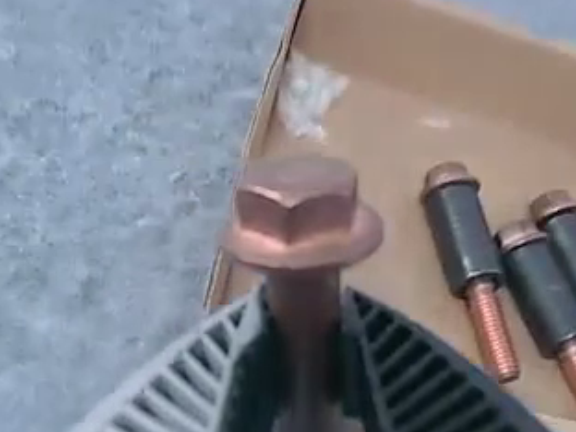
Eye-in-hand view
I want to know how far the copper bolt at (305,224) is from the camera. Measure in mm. 104 mm.
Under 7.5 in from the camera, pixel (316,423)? Yes.
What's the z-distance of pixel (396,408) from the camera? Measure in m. 0.098 m.
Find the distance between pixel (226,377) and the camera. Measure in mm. 103 mm.
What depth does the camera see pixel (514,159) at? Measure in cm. 33.8 cm.
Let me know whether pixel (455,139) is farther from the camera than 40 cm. No.
